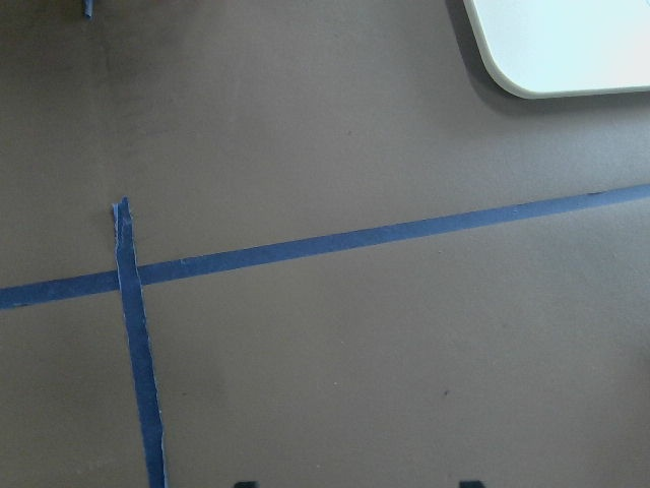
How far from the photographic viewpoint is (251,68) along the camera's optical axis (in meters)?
0.278

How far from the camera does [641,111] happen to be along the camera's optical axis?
35.9 cm

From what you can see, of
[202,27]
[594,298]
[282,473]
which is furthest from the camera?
[594,298]

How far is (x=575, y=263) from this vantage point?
308mm

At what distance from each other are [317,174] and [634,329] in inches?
9.09

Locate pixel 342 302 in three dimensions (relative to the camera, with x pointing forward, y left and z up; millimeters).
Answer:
(259, -9, -31)

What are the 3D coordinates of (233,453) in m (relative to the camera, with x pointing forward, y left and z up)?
(0.226, 0.044, -0.099)

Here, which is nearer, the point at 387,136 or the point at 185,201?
the point at 185,201

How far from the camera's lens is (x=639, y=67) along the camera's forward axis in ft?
1.180

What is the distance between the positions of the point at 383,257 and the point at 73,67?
0.197 m

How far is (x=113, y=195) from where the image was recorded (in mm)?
241

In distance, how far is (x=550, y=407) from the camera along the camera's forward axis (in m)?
0.278

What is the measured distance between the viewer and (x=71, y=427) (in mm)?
212

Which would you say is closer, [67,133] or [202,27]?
[67,133]

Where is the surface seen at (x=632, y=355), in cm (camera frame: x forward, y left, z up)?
(30.3, -19.8, -7.0)

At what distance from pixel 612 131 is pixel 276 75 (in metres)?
0.249

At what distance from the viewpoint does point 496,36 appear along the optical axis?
0.327 m

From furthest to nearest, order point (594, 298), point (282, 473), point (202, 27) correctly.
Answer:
point (594, 298)
point (202, 27)
point (282, 473)

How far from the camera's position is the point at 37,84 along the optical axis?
244mm

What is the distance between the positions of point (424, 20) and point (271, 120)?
13.6 cm

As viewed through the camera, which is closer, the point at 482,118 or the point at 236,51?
the point at 236,51

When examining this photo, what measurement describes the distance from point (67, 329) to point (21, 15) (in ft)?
0.557

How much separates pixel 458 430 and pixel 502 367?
46mm
